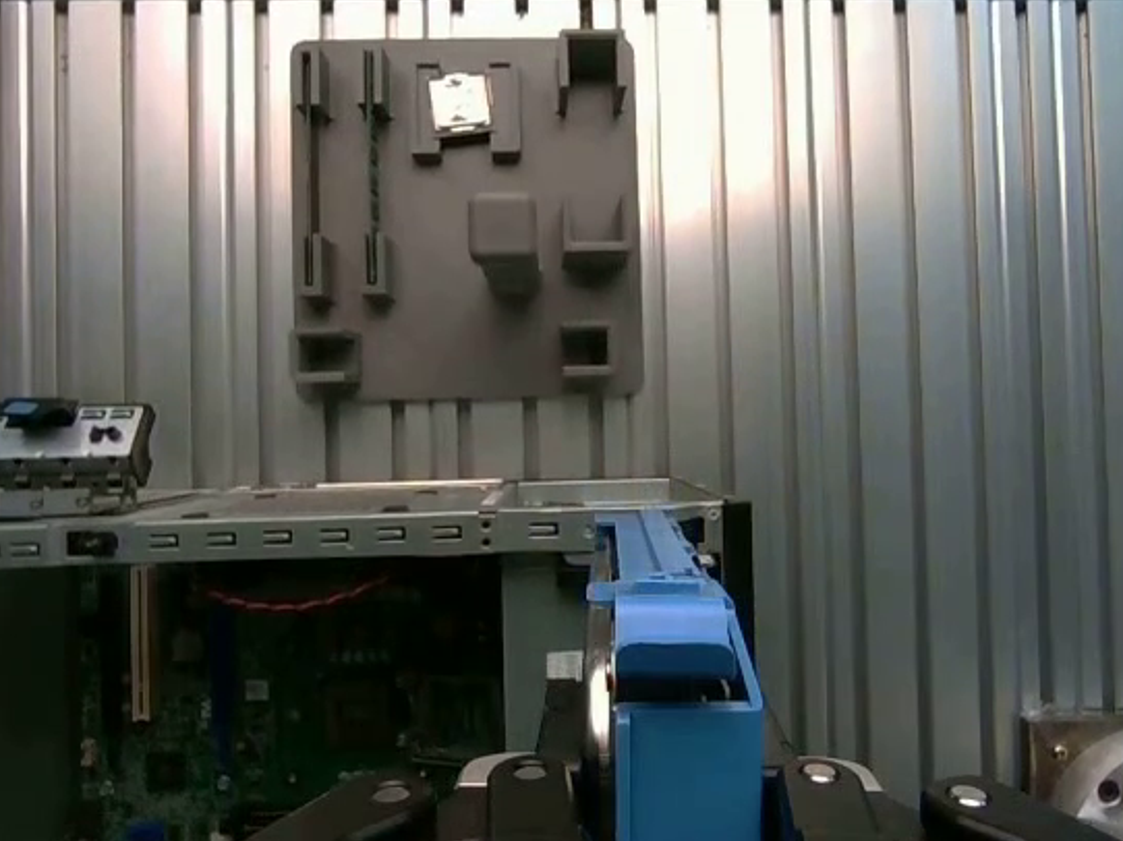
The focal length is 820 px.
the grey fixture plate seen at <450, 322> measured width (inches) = 8.0
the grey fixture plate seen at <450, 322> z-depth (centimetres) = 49.0
